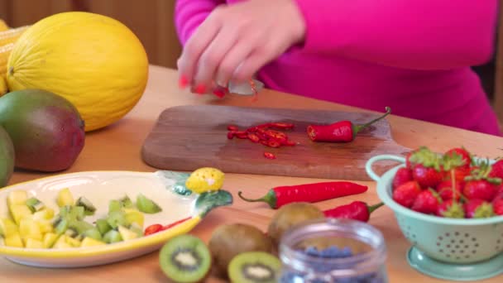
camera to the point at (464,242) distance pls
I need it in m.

1.08 m

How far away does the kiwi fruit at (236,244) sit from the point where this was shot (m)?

1.09 m

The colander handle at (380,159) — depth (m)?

1.18 m

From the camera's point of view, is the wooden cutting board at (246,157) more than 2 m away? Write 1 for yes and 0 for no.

0

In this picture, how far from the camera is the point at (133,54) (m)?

1.43 m

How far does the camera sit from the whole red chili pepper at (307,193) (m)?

1.27 m

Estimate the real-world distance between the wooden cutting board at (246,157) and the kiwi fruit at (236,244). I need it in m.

0.29 m

